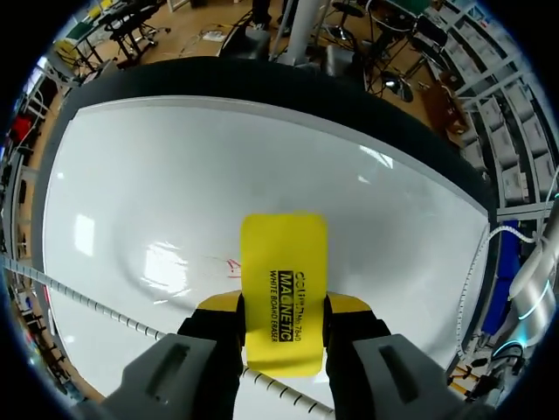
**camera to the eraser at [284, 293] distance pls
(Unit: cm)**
10.0 centimetres

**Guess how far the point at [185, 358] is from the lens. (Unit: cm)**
4.4 centimetres

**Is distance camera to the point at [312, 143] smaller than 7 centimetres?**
no

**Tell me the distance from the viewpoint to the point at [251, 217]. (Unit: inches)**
4.2 inches

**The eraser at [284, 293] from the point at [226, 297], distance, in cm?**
3.4 centimetres

